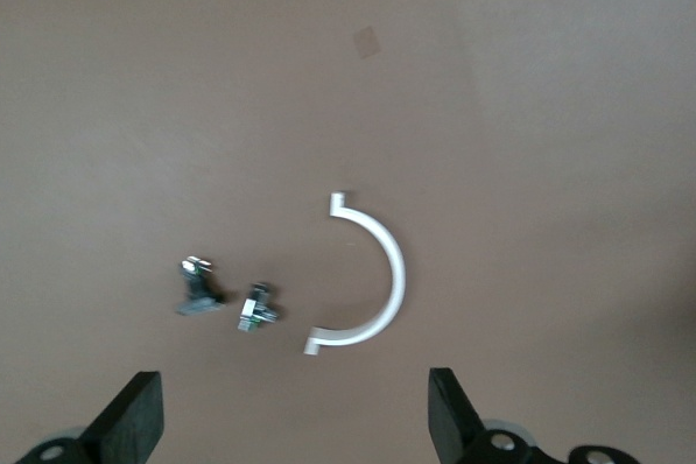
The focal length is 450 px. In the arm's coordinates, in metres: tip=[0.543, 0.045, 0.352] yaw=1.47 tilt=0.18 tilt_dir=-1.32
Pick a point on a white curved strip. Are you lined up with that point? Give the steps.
White curved strip: at (398, 274)
Going straight down, the gripper lands at: (369, 219)
Offset right in the image ≈ 0.031 m
Offset up in the image ≈ -0.061 m
Image right, in the arm's axes = (cos(yaw), sin(yaw)) = (cos(1.47), sin(1.47)) = (0.101, 0.995)
Image up, in the arm's axes = (-sin(yaw), cos(yaw)) = (-0.995, 0.101)
Move = offset right × image right + offset up × image up = 0.031 × (0.101, 0.995) + (-0.061) × (-0.995, 0.101) = (0.064, 0.025) m
New position = tip + move = (0.543, 0.045) + (0.064, 0.025) = (0.607, 0.070) m
Length of the move = √(0.064² + 0.025²) = 0.069 m
Lined up (within 0.02 m)? 0.069 ≥ 0.02, so no
